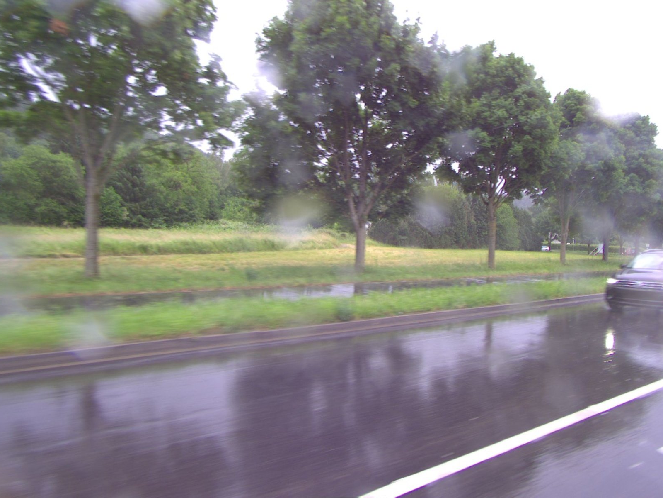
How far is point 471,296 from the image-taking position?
10.0 m

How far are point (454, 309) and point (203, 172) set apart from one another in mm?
61925

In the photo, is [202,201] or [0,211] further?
[202,201]

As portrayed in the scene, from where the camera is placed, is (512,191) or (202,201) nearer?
(512,191)

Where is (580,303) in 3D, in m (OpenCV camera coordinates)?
(8.53, 1.77, 13.59)

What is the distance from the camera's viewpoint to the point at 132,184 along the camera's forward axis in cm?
5799

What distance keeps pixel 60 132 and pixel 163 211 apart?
171 feet

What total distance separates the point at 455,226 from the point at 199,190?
45405 mm

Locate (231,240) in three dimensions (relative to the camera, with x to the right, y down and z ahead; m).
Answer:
(-7.00, -0.54, 29.06)

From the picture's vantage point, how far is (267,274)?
47.8 feet

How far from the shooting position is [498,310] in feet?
34.5

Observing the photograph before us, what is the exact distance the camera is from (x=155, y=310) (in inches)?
254

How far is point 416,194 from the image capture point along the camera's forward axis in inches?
731

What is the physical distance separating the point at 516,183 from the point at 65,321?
2338 cm

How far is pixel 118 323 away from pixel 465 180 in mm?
19241

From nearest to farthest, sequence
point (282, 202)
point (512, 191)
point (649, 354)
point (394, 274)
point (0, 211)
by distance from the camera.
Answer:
point (649, 354), point (394, 274), point (282, 202), point (512, 191), point (0, 211)

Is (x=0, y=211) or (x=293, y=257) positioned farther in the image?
(x=0, y=211)

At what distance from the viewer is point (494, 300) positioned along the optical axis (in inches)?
409

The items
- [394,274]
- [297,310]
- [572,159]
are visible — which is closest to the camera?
[297,310]

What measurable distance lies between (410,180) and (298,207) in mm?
4912

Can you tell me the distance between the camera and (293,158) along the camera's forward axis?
15.3 meters

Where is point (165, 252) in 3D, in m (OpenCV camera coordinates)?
(-9.41, 0.17, 23.69)

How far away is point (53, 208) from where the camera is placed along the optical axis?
51667 mm
